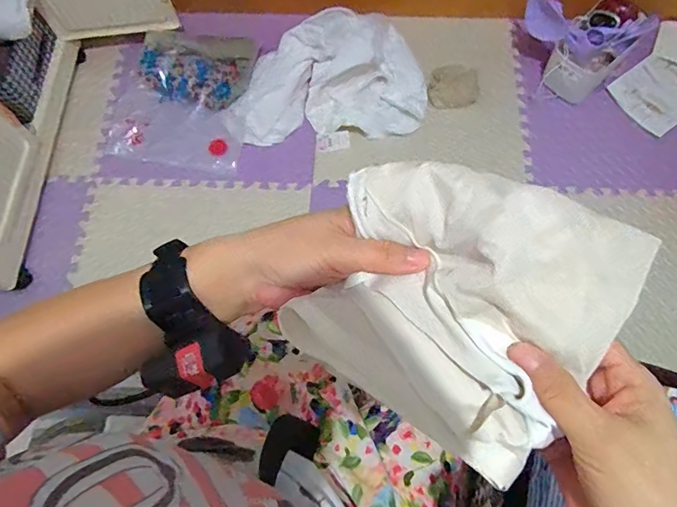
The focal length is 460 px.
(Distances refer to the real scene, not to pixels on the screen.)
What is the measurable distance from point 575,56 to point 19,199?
1.400 metres

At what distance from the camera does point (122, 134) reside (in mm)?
1247

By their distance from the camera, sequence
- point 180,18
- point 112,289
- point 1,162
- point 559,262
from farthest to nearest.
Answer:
1. point 180,18
2. point 1,162
3. point 112,289
4. point 559,262

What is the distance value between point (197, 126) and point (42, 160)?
0.392 metres

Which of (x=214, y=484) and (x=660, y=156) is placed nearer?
(x=214, y=484)

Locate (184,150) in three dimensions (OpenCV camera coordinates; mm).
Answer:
(-409, -275, 1247)

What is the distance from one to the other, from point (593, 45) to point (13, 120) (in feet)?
4.636

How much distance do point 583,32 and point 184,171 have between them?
108.4 cm

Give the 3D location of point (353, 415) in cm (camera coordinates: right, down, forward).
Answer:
(1.8, 18.8, 52.2)

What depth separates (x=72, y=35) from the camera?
125.5 centimetres

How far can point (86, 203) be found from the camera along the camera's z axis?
3.940 ft

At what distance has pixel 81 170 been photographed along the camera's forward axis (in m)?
1.254

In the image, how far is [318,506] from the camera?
37.7cm

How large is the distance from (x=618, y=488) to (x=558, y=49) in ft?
4.079

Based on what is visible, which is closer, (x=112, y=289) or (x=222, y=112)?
(x=112, y=289)

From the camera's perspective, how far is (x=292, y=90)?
1240mm

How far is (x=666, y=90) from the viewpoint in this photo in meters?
1.289

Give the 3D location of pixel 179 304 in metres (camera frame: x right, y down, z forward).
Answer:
(-0.105, 0.034, 0.305)

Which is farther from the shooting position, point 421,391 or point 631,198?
point 631,198

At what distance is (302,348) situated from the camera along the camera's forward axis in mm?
258

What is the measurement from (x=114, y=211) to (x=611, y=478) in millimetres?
1248

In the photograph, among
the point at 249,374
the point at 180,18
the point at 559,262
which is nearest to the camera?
the point at 559,262

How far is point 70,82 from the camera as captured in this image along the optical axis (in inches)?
51.04
